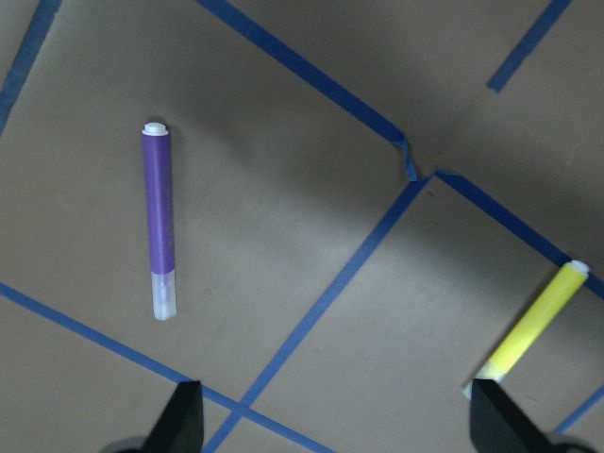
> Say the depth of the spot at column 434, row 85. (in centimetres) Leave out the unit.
26.6
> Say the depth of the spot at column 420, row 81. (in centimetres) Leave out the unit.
26.5
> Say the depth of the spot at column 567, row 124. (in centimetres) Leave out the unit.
27.7
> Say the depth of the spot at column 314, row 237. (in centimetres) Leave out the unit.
29.9
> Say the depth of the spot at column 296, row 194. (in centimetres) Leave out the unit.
28.8
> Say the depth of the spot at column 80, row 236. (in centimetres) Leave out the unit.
29.3
